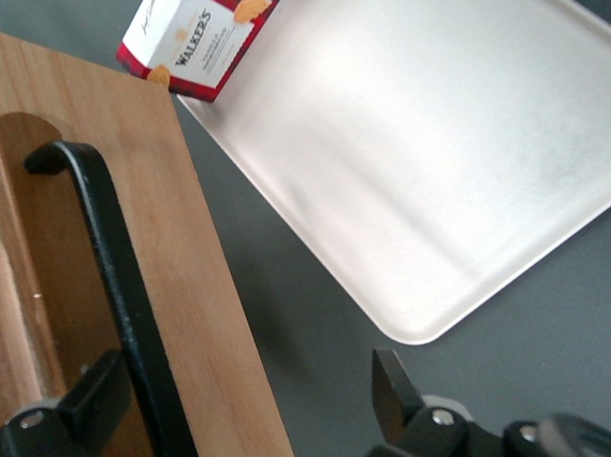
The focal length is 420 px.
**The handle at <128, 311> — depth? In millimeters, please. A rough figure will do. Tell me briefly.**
About 144 mm.

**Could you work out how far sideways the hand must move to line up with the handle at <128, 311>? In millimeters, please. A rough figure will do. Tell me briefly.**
40 mm to the left, approximately.

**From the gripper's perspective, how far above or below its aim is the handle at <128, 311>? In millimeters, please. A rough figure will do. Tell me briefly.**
Looks like 21 mm up.

